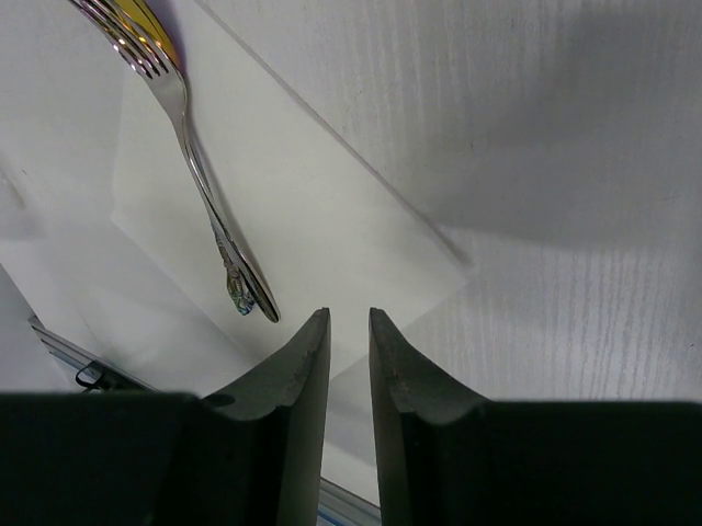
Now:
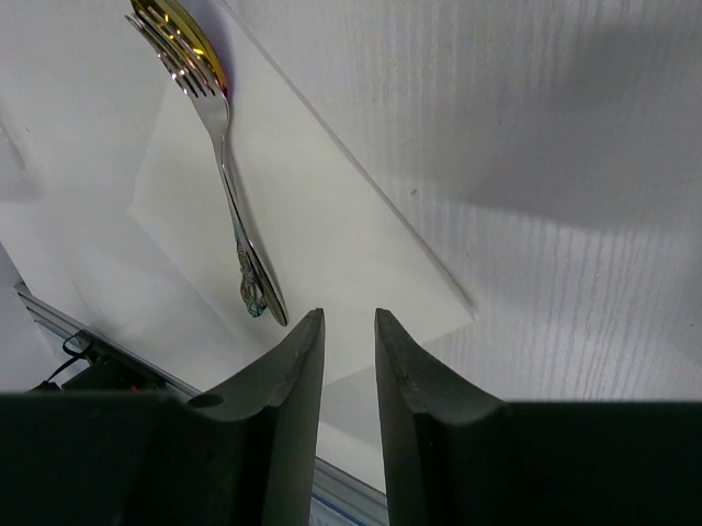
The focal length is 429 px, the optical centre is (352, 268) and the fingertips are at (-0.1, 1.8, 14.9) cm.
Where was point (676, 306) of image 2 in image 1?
[673, 325]
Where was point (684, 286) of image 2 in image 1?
[680, 305]
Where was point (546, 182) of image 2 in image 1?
[525, 204]
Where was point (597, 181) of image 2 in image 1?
[577, 201]
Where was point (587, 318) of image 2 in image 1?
[582, 339]
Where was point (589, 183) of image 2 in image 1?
[569, 204]
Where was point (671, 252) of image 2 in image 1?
[662, 271]
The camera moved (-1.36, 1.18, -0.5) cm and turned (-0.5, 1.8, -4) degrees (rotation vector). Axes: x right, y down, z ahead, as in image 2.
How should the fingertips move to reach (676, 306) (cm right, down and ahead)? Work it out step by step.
In image 1: (673, 325)
Lens distortion: small
Corrected for the turn = (673, 325) rotated by (0.5, -1.8, 4) degrees = (648, 341)
Parallax in y = 341 - 306 = 35 px
Pixels from centre = 341 - 268 = 73 px
Depth = (focal length · move down - pixels from centre · move ahead) / parallax = (429 · 1.18 - 73 · (-0.5)) / 35 = (506.22 - (-36.5)) / 35 = 542.72 / 35 = 15.5 cm
Right of the camera ≈ 11.9 cm
Down from the camera ≈ 1.4 cm
Offset = (right, down, depth) - fingertips = (11.9, 1.4, 15.5) - (-0.1, 1.8, 14.9) = (12.0, -0.4, 0.6) cm
Between the fingers? no
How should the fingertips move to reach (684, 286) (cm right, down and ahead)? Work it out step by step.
In image 1: (680, 305)
Lens distortion: small
Corrected for the turn = (680, 305) rotated by (0.5, -1.8, 4) degrees = (656, 322)
Parallax in y = 322 - 286 = 36 px
Pixels from centre = 322 - 268 = 54 px
Depth = (focal length · move down - pixels from centre · move ahead) / parallax = (429 · 1.18 - 54 · (-0.5)) / 36 = (506.22 - (-27)) / 36 = 533.22 / 36 = 14.8 cm
Right of the camera = (x - centre x) · depth / focal length = (684 - 352) · 14.8 / 429 = 11.5 cm
Down from the camera = (y - centre y) · depth / focal length = (286 - 268) · 14.8 / 429 = 0.6 cm
Offset = (right, down, depth) - fingertips = (11.5, 0.6, 14.8) - (-0.1, 1.8, 14.9) = (11.6, -1.2, -0.1) cm
Between the fingers? no
